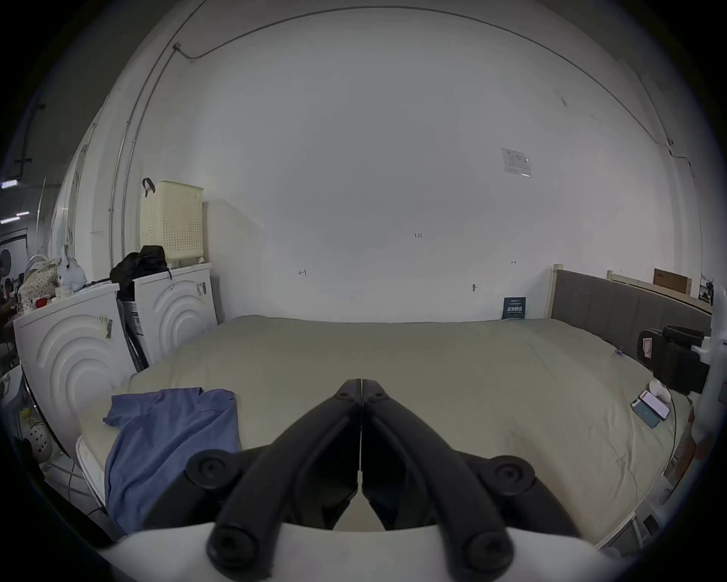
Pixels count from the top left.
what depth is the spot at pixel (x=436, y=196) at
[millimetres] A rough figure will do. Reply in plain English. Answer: 1033 mm.
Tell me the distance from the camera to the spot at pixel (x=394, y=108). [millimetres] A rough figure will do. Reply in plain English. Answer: The camera is 931 mm from the spot at pixel (x=394, y=108).
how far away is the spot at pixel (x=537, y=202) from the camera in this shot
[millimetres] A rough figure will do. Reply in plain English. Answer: 977 mm.
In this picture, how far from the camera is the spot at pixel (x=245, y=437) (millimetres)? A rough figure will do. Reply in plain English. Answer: The camera is 353 mm from the spot at pixel (x=245, y=437).
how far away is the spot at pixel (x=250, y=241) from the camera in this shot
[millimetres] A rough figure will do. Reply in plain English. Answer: Roughly 1147 mm.
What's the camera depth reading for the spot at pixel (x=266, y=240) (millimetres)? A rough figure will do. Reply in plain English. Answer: I'd say 1140 mm.
